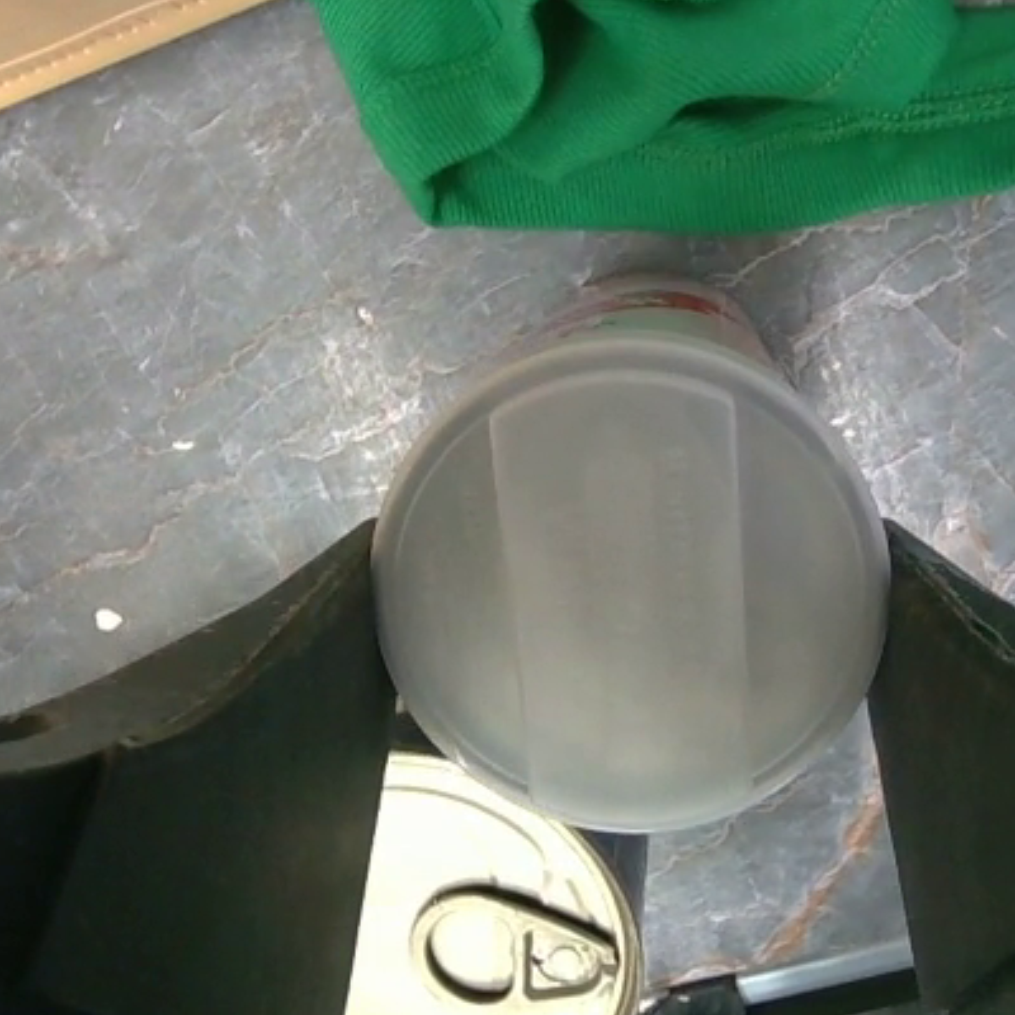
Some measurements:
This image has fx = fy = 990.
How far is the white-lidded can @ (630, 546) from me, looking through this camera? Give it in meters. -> 0.121 m.
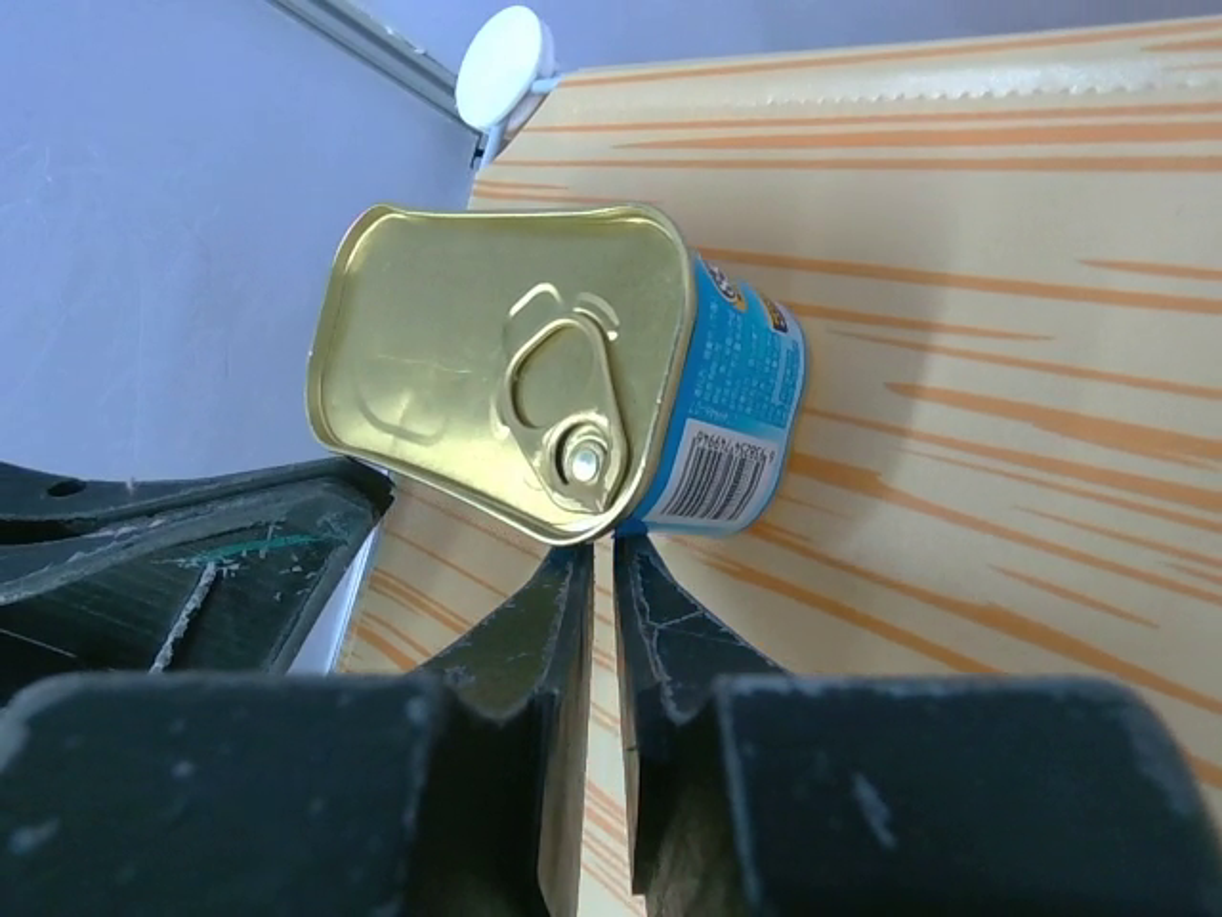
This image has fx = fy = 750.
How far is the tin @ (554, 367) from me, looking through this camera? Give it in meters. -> 0.125 m.
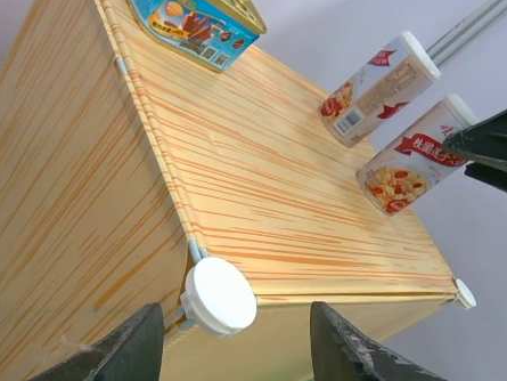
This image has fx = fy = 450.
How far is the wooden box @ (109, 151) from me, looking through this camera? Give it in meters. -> 0.260 m.
